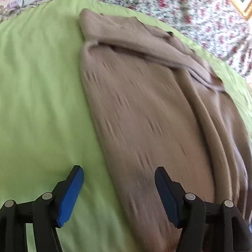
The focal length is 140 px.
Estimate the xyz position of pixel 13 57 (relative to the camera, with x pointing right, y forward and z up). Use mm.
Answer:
(-169, 144, 108)

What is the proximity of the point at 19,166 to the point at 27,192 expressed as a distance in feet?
0.080

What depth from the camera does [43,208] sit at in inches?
2.27

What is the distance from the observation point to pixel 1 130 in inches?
3.70

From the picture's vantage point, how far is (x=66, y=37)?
0.214 m

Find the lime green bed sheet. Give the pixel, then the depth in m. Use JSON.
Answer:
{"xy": [14, 106], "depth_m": 0.113}

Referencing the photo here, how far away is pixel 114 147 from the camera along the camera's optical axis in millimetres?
132

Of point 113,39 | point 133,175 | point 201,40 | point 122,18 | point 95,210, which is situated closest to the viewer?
point 95,210

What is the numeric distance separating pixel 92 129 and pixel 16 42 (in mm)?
231

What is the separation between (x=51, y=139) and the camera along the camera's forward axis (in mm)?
116

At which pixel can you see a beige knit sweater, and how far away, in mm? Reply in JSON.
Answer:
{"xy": [144, 106], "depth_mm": 177}

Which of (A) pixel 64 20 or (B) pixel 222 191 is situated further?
(A) pixel 64 20

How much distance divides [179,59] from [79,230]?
1.133ft

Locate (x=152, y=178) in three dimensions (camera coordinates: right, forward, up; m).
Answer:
(0.027, 0.130, -0.051)

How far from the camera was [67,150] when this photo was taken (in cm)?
11.7

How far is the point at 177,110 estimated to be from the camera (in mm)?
202

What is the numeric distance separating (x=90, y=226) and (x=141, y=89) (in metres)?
0.178

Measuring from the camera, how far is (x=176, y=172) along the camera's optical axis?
0.144 meters

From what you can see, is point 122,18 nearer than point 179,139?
No
